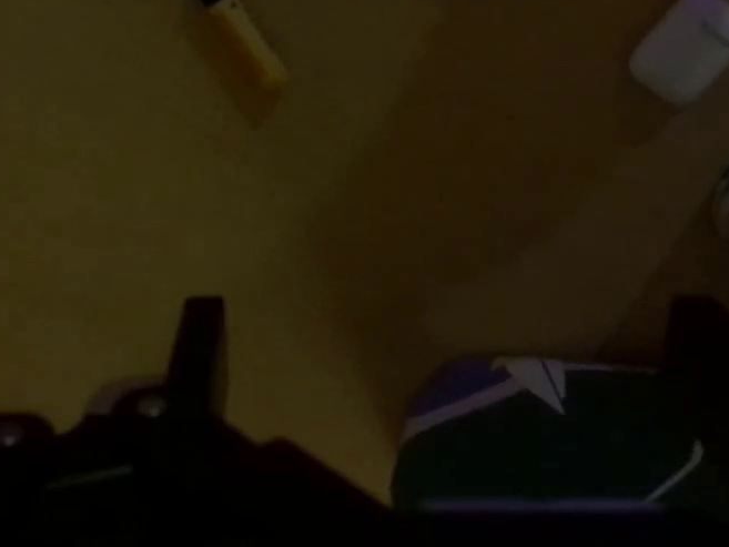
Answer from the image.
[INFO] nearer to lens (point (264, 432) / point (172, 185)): point (172, 185)
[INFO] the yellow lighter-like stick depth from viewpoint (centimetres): 39.9
